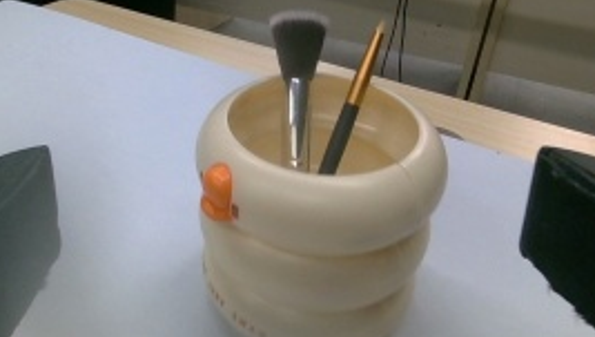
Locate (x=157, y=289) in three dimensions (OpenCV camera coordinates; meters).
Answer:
(-0.072, 0.061, 0.246)

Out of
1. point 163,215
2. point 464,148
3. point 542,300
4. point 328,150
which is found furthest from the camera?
point 464,148

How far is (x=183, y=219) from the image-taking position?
28.6 centimetres

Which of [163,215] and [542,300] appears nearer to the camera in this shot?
[542,300]

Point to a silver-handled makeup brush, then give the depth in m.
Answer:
(297, 74), 0.214 m

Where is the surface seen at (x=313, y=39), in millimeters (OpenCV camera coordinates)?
(7, -57, 212)

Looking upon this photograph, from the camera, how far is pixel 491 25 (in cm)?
137.2

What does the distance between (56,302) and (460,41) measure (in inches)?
55.52

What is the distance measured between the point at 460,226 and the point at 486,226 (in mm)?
16

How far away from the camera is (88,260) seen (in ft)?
0.839

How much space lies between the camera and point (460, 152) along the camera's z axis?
14.25 inches

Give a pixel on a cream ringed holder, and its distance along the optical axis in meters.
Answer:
[319,222], 0.169 meters

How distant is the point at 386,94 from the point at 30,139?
0.265 meters

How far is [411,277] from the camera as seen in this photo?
0.744 feet

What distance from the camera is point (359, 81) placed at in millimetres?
218

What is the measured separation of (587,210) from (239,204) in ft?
0.372

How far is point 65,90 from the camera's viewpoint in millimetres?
397

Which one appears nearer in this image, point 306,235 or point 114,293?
point 306,235

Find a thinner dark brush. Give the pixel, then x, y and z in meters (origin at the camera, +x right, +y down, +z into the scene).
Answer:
[350, 103], at (0.023, -0.029, 0.218)

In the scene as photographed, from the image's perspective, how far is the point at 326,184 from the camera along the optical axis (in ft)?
0.552
